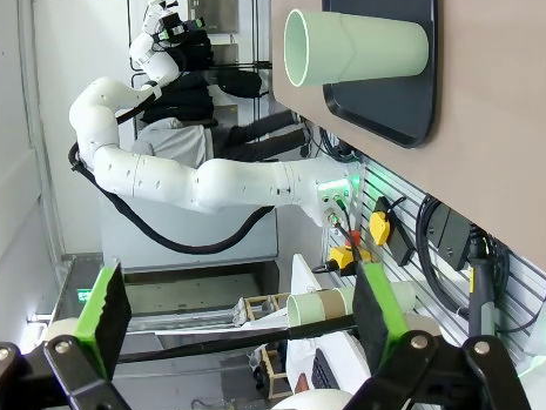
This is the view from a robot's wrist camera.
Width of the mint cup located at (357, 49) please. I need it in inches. It measures about 2.9 in.
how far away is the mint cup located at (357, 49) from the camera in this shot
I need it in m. Roughly 0.436 m.
